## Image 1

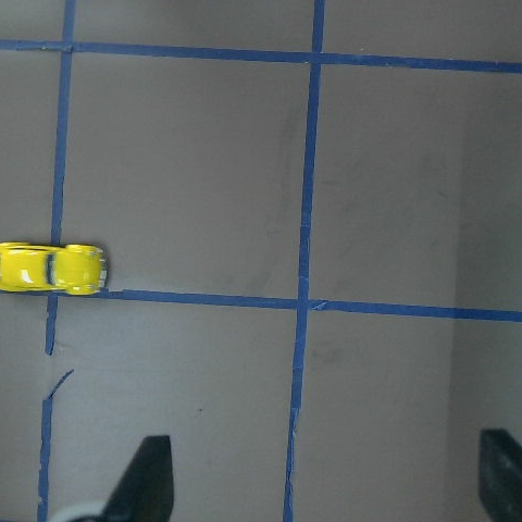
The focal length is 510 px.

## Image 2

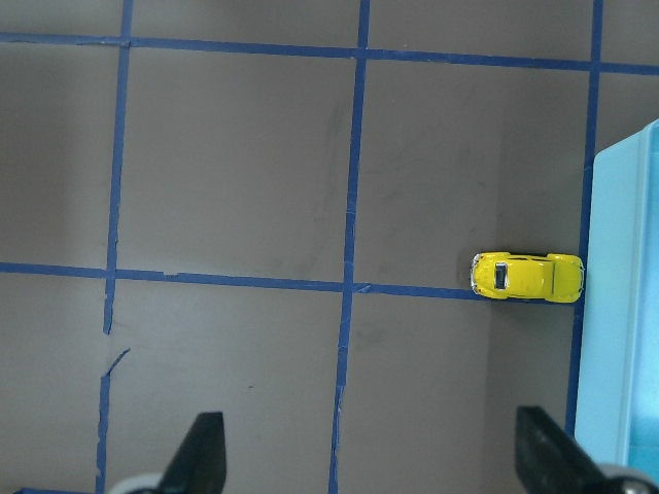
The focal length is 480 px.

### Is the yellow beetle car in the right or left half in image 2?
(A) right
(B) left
(A) right

